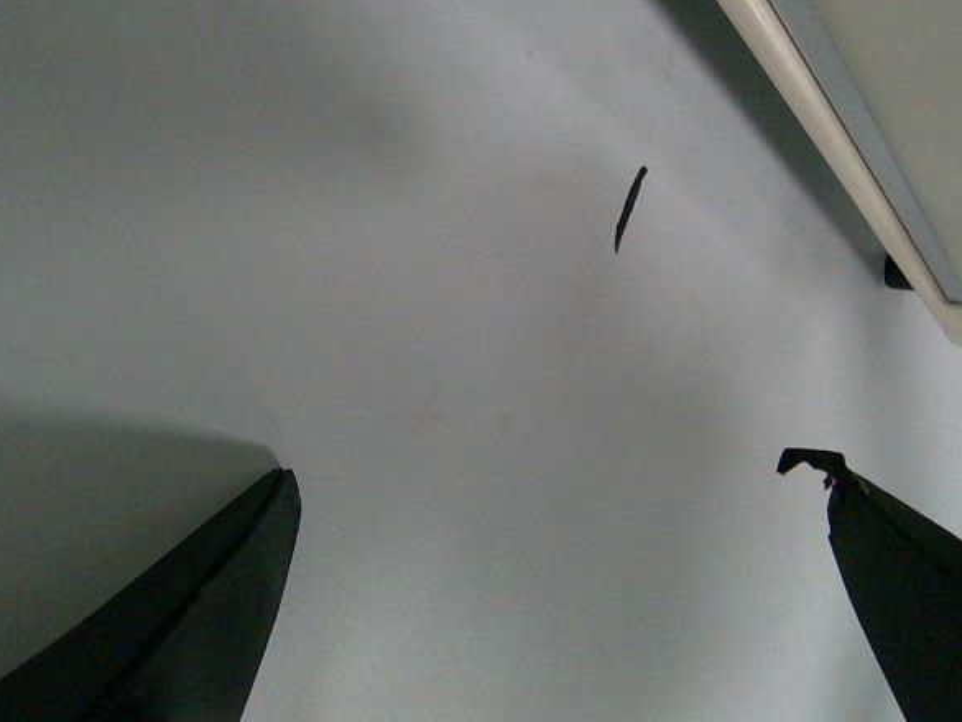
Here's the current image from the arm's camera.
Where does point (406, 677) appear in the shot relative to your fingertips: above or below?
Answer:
Below.
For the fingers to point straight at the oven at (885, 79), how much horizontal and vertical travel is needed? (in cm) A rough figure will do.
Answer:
8 cm right and 5 cm up.
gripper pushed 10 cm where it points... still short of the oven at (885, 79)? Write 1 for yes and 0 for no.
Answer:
0
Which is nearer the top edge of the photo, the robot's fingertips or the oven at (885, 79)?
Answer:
The oven at (885, 79).
